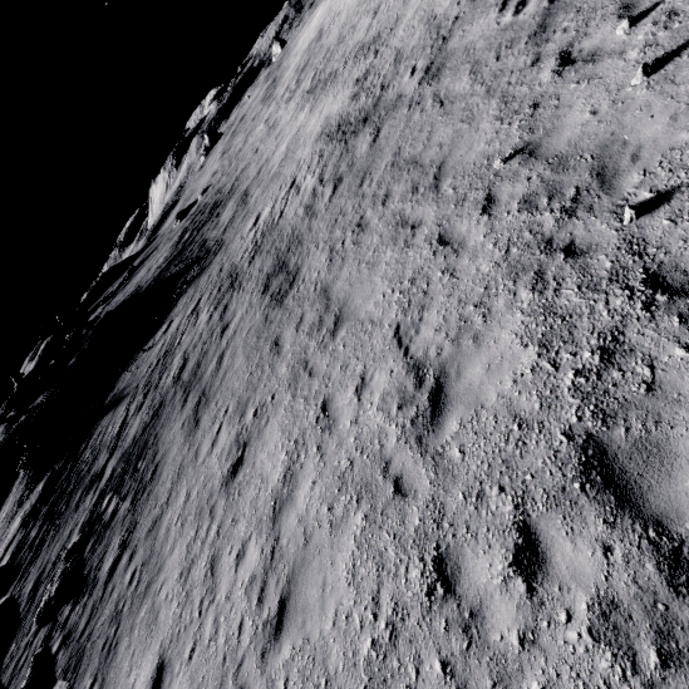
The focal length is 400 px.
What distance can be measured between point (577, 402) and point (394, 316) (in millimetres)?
4009

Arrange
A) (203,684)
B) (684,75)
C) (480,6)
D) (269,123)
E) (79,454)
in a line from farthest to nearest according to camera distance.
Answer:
(269,123) > (79,454) > (480,6) > (203,684) > (684,75)

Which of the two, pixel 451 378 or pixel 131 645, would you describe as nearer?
pixel 451 378

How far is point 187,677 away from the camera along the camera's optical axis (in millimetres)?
7334

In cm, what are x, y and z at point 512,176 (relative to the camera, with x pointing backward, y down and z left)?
(-731, -307, -307)

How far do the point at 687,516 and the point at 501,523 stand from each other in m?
1.69

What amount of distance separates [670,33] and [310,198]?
12.0 metres

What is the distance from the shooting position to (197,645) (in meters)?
7.56

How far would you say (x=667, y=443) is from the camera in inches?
147

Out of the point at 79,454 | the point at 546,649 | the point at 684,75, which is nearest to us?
the point at 546,649

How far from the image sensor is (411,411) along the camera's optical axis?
639 centimetres

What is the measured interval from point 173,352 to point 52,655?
11.7 m

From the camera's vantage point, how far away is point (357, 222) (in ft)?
38.1

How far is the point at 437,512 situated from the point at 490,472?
0.88 meters

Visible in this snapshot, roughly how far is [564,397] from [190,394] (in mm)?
13234

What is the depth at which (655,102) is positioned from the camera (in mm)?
5711

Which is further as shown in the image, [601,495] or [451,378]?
[451,378]

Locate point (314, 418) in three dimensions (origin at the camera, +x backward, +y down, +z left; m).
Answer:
(-8.35, 1.54, 0.62)

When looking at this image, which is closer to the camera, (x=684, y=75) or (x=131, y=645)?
(x=684, y=75)

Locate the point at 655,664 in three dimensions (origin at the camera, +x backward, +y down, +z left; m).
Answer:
(-3.11, 2.50, -2.43)

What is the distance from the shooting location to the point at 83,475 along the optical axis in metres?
19.4

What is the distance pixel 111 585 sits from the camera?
1162 cm

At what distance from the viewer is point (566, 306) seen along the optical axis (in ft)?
17.1
